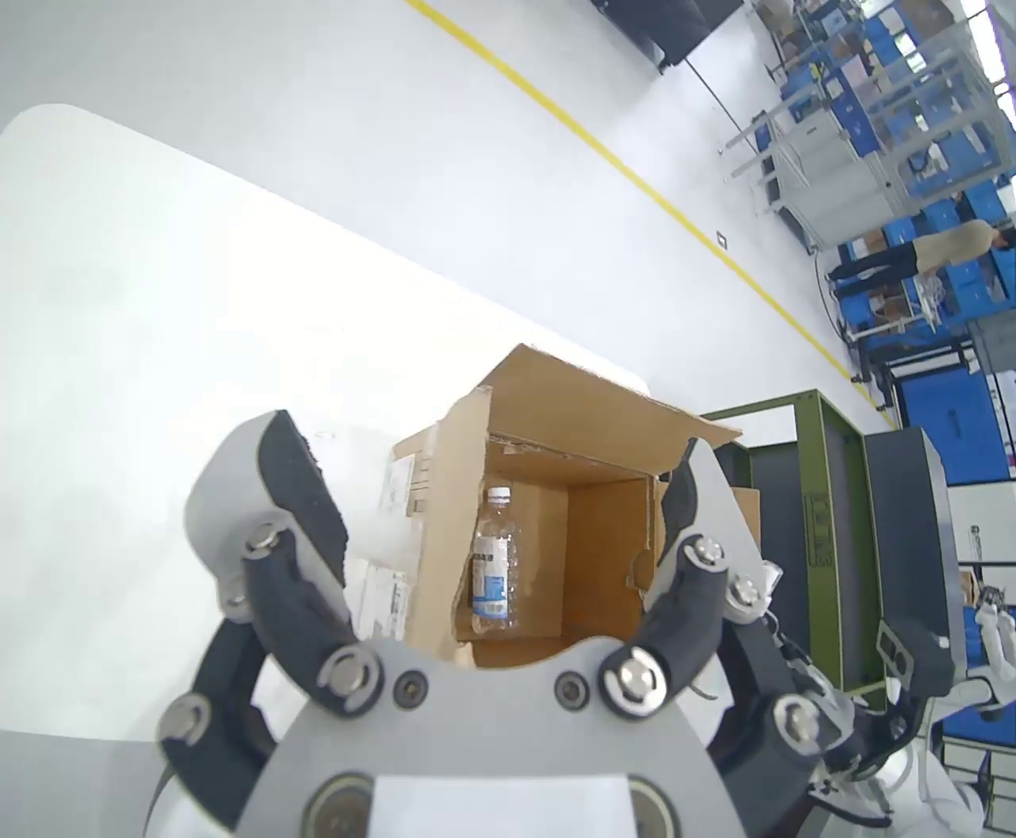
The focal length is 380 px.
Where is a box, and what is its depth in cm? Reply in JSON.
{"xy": [580, 449], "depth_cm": 41.1}
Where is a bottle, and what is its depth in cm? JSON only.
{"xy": [495, 563], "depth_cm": 45.4}
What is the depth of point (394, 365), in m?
0.504
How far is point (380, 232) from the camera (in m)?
1.198
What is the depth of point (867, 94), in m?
2.783
